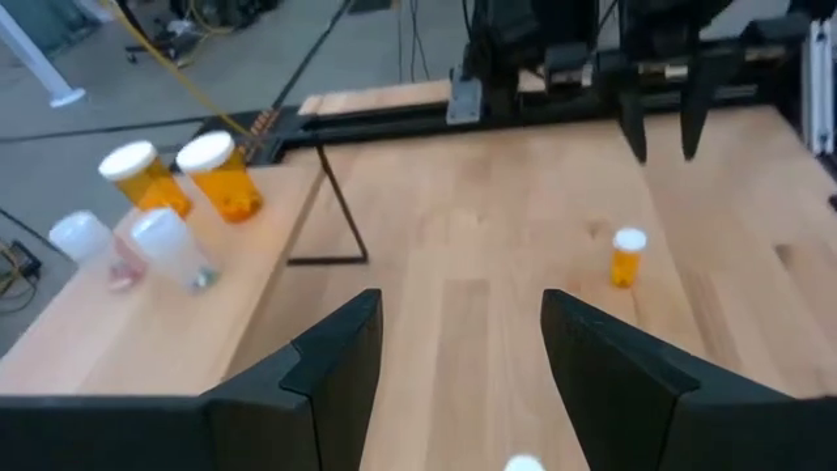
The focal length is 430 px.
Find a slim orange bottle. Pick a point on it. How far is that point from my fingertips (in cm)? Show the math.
Where the fingertips would meet: at (461, 313), depth ≈ 11.0 cm
Slim orange bottle: at (211, 158), depth ≈ 32.4 cm
Ahead = object depth - fingertip depth = 32.4 - 11.0 = 21.4 cm
Right of the fingertips ≈ -17.2 cm
Down from the fingertips ≈ -8.1 cm
Straight-line distance = √(ahead² + right² + down²) = √(21.4² + (-17.2)² + (-8.1)²) = 28.6 cm
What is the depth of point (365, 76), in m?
2.751
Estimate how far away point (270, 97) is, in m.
2.796
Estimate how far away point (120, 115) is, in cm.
307.5
